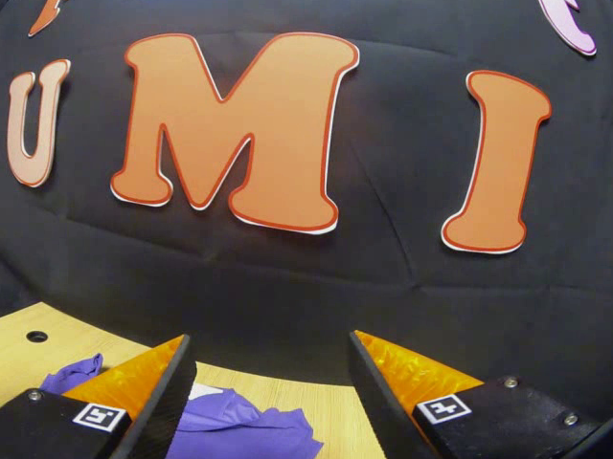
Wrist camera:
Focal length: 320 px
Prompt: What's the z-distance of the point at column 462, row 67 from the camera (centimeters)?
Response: The camera is separated from the point at column 462, row 67 by 32.6 cm.

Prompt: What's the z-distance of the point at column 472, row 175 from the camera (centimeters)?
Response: The camera is separated from the point at column 472, row 175 by 37.4 cm.

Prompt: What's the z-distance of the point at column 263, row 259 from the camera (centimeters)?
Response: The camera is separated from the point at column 263, row 259 by 44.2 cm.

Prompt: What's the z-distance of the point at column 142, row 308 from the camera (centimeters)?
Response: The camera is separated from the point at column 142, row 308 by 51.0 cm.

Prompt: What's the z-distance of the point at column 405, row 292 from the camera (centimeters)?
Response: The camera is separated from the point at column 405, row 292 by 44.4 cm.

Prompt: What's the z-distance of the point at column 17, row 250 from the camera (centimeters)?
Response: The camera is separated from the point at column 17, row 250 by 50.9 cm.

